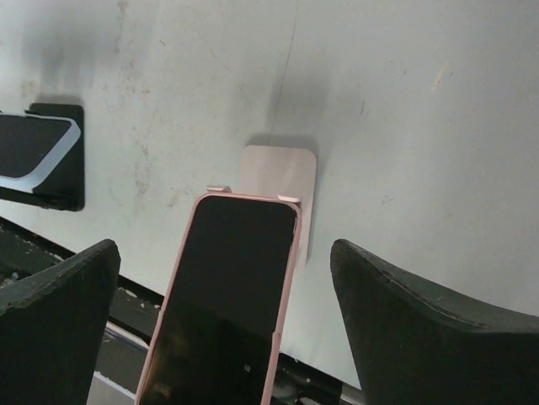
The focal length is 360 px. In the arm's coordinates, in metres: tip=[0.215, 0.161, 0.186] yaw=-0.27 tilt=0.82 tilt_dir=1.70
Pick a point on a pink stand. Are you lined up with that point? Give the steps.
Pink stand: at (280, 173)
Where the gripper would land if it went straight down: (280, 210)
Error right in the image ≈ -0.020 m
Error up in the image ≈ 0.019 m
Image right, in the arm's axes = (cos(yaw), sin(yaw)) = (cos(-0.27), sin(-0.27)) = (0.964, -0.267)
Image up, in the arm's axes = (-sin(yaw), cos(yaw)) = (0.267, 0.964)
Move = error right × image right + error up × image up = -0.020 × (0.964, -0.267) + 0.019 × (0.267, 0.964) = (-0.014, 0.024) m
Target = tip + move = (0.215, 0.161) + (-0.014, 0.024) = (0.201, 0.185) m
Length of the move = √((-0.014)² + 0.024²) = 0.028 m
Lined up (within 0.02 m)? 0.028 ≥ 0.02, so no
